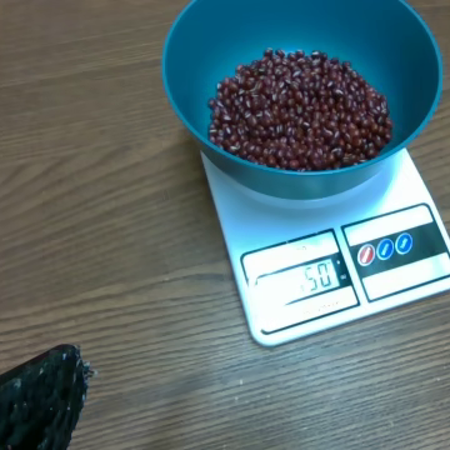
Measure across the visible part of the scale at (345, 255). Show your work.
True size ≈ 15.1 cm
Edge pixels: (229, 253), (429, 195)
Apparent size = √((429 − 229)² + (253 − 195)²) = 208 px
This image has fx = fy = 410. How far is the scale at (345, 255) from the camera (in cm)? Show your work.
Distance from the camera = focal length × true size ÷ apparent size = 410 × 15.1 ÷ 208 = 29.8 cm
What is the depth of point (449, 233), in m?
0.31
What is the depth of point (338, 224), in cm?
28.6
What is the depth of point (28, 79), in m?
0.36
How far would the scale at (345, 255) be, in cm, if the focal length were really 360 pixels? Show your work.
Distance from the camera = focal length × true size ÷ apparent size = 360 × 15.1 ÷ 208 = 26.1 cm
